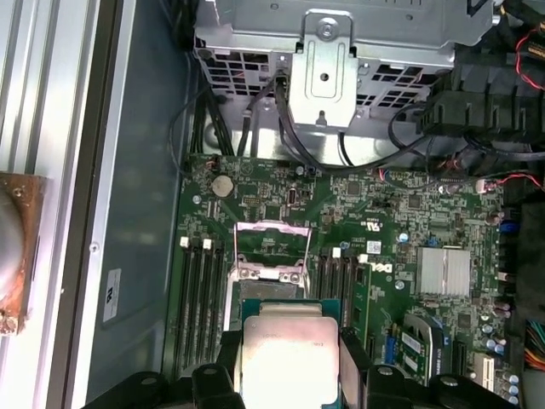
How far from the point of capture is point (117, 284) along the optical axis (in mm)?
208

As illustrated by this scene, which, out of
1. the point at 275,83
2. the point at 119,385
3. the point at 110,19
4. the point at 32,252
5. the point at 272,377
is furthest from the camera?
the point at 32,252

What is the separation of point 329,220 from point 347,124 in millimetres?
101

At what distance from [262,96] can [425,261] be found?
21.4cm

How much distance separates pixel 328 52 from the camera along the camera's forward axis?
244 mm

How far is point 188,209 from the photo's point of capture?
318 mm

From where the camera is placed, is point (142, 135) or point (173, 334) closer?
point (142, 135)

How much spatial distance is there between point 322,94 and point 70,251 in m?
0.187

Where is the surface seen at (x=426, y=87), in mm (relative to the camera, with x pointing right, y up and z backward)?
(130, 101, -281)

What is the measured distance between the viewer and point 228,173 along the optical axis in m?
0.321

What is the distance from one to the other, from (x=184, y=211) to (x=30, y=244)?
0.158 meters

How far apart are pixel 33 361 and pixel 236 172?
0.894 feet

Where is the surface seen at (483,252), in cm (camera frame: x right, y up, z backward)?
(19.8, -4.2, -31.2)

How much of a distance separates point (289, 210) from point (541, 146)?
21.2 centimetres

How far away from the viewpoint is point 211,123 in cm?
34.1

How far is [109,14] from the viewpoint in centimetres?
17.5

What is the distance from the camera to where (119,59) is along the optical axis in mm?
173

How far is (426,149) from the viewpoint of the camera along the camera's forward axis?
0.322 meters

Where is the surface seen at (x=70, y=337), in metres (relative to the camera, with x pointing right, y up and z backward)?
(-0.097, -0.063, -0.162)

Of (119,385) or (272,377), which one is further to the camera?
(272,377)

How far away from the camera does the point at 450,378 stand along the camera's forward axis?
0.103 meters

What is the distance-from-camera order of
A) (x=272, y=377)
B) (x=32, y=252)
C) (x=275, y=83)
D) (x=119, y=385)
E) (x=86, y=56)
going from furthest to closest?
1. (x=86, y=56)
2. (x=32, y=252)
3. (x=275, y=83)
4. (x=272, y=377)
5. (x=119, y=385)

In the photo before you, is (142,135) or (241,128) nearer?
(142,135)
